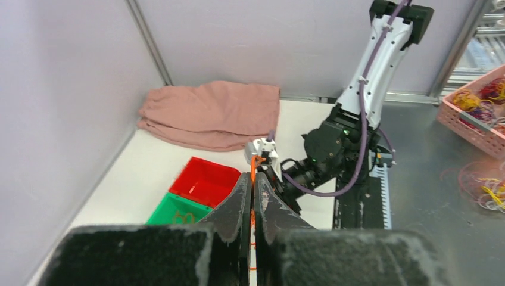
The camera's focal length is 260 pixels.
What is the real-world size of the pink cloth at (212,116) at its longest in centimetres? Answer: ~49 cm
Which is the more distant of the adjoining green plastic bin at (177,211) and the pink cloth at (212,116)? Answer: the pink cloth
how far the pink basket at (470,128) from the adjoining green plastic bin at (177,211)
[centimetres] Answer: ~83 cm
